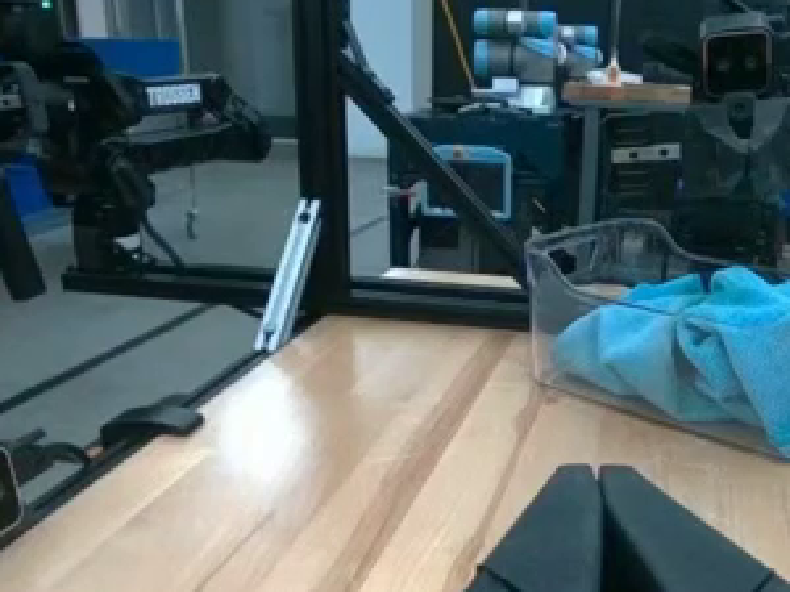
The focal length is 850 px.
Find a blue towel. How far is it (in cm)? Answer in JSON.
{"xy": [730, 351], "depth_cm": 53.3}
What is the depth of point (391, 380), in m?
0.646
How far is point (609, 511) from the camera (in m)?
0.090
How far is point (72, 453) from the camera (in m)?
0.492
